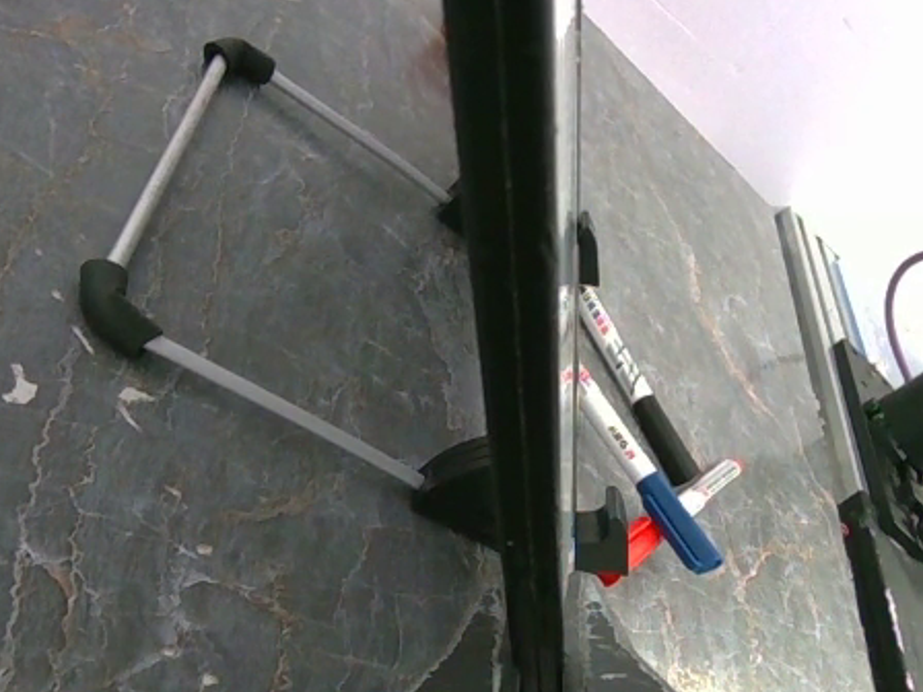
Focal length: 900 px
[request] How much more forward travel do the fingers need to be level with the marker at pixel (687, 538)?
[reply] 110 mm.
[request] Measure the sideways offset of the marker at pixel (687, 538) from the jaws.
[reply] 49 mm to the right.
